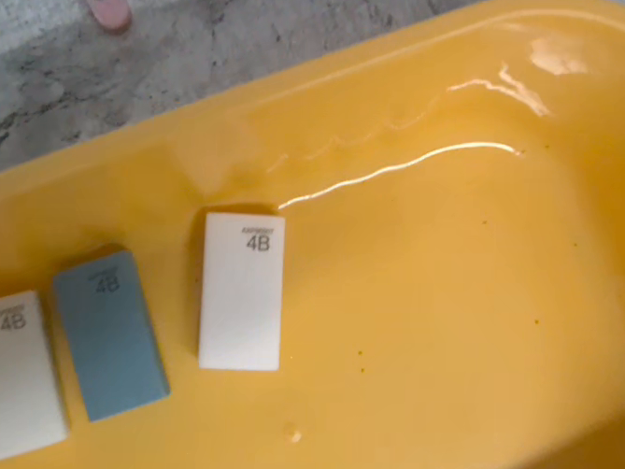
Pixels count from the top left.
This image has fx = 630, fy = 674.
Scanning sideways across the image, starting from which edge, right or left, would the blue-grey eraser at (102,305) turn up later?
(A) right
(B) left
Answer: A
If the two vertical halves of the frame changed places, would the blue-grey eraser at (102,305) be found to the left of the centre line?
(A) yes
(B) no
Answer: B
